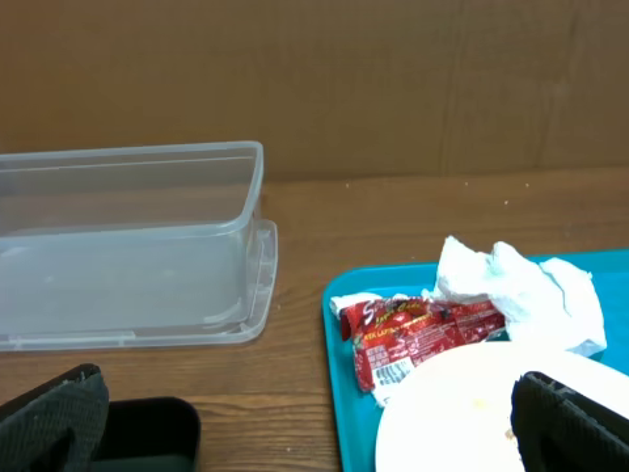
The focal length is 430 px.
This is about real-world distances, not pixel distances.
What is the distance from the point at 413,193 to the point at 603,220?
220 mm

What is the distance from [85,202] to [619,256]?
539 mm

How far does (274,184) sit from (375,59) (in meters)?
0.215

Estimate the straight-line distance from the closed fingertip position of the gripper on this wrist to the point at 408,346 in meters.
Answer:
0.217

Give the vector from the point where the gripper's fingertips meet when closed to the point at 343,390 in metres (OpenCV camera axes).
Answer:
(0.021, 0.071, 0.195)

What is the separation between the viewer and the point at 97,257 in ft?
0.997

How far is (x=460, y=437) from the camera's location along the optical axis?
253mm

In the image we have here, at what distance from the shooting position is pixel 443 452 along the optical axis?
0.243m

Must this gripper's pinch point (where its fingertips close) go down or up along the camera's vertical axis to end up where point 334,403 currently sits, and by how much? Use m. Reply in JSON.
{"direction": "down", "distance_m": 0.072}

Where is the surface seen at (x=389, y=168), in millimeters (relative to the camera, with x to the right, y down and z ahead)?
(109, -97, 617)

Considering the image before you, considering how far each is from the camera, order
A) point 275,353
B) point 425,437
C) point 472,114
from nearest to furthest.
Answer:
point 425,437 < point 275,353 < point 472,114

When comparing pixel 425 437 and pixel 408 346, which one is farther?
pixel 408 346

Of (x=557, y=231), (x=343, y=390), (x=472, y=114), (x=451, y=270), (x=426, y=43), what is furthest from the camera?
(x=472, y=114)

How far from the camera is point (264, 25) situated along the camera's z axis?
0.521 metres

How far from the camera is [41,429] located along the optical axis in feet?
0.236

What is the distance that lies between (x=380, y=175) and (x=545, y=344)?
1.234 ft

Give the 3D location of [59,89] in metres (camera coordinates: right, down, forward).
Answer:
(-0.340, -0.195, 0.563)

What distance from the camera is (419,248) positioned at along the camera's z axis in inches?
17.81

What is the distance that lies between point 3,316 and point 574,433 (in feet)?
1.312

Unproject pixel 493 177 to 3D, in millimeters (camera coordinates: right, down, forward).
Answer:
(252, -82, 600)

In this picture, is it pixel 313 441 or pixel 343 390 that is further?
pixel 343 390

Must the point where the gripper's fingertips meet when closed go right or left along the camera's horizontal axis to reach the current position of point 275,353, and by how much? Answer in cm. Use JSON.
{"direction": "left", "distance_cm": 2.9}

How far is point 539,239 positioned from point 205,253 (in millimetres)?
356

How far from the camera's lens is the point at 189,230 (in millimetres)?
292

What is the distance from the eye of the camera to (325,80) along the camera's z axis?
1.820 feet

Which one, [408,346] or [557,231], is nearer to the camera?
[408,346]

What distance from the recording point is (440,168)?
617mm
